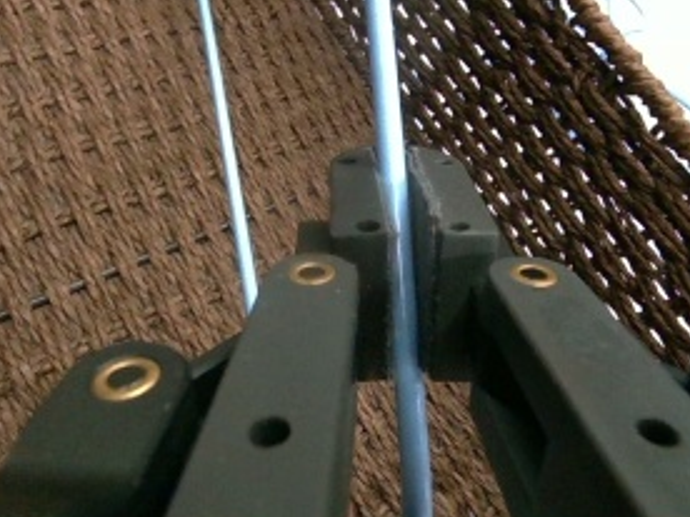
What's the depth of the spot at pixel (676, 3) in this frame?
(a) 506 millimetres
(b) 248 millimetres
a
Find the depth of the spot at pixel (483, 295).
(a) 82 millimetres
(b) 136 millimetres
a
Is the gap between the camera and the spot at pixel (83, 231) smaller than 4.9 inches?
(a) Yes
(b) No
b
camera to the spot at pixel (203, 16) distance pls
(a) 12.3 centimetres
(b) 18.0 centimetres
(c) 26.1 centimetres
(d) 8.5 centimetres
c
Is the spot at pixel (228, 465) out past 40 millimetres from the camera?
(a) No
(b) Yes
b
